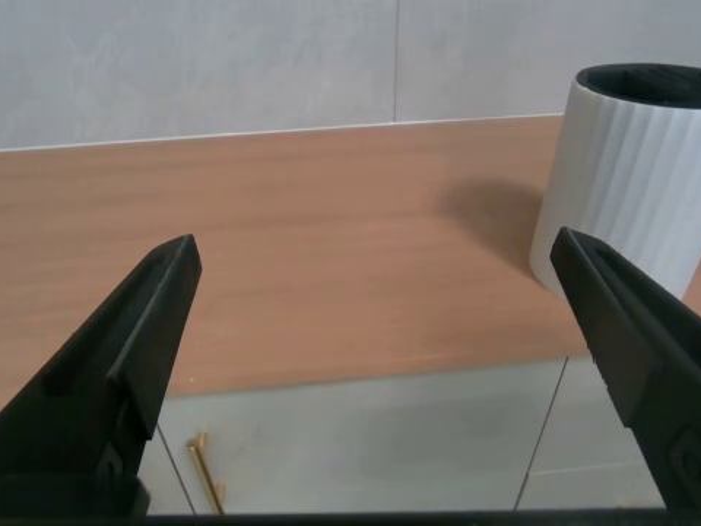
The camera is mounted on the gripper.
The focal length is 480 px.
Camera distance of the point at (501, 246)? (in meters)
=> Roughly 0.565 m.
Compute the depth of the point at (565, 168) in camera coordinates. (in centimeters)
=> Depth: 43.9 cm.
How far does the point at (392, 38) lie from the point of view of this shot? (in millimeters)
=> 834 mm or so.
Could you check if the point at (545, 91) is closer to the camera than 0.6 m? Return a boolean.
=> False
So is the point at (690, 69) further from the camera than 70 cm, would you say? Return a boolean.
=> False
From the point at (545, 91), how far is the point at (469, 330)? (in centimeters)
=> That's roughly 67.2 cm.
